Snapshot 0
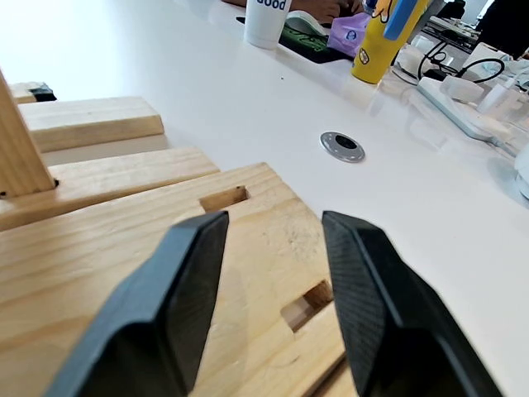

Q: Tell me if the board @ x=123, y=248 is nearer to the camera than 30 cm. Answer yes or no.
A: Yes
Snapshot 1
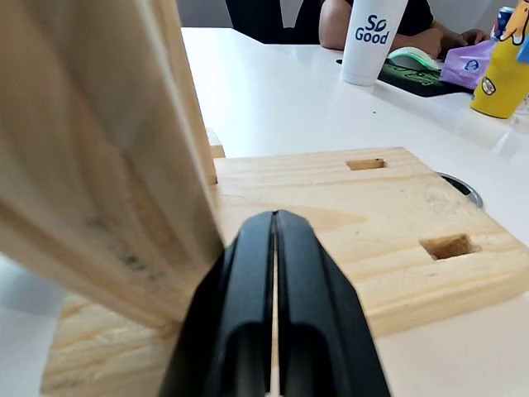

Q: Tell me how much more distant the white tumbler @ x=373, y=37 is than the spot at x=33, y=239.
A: 35.1 cm
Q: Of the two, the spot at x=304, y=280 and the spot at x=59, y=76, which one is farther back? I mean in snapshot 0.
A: The spot at x=59, y=76
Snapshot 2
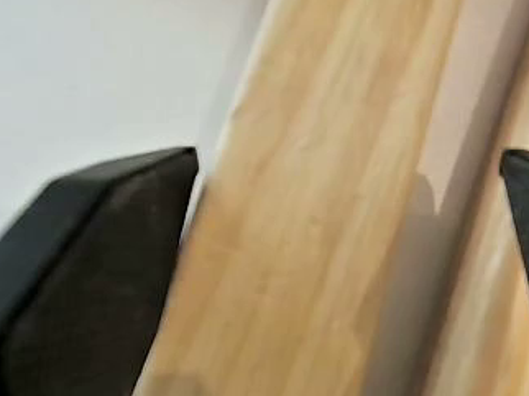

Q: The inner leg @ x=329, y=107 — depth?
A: 9.4 cm
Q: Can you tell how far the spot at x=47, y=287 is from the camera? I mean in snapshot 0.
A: 10.4 cm
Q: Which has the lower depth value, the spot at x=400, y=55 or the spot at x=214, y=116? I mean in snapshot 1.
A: The spot at x=214, y=116
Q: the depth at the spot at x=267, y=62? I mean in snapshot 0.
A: 42.8 cm
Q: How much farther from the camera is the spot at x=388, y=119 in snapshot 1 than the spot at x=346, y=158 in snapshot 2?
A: 24.7 cm
